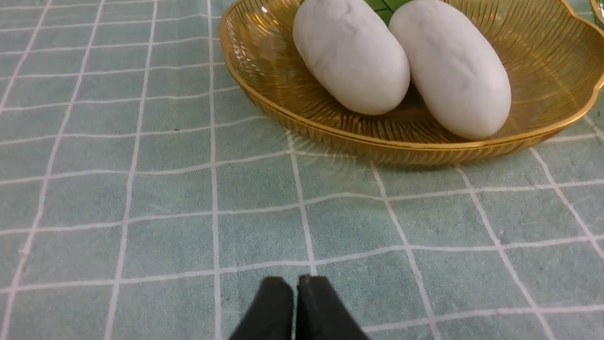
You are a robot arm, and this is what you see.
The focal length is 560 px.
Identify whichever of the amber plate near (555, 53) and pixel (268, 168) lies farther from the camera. the amber plate near (555, 53)
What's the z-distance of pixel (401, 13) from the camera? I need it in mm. 366 millimeters or so.
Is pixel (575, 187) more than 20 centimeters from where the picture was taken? Yes
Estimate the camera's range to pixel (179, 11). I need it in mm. The camera is 480 millimeters from pixel (179, 11).
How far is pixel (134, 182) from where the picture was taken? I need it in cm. Close to 32.2 centimeters.
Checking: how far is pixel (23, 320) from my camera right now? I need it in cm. Roughly 25.3 centimeters from the viewpoint.
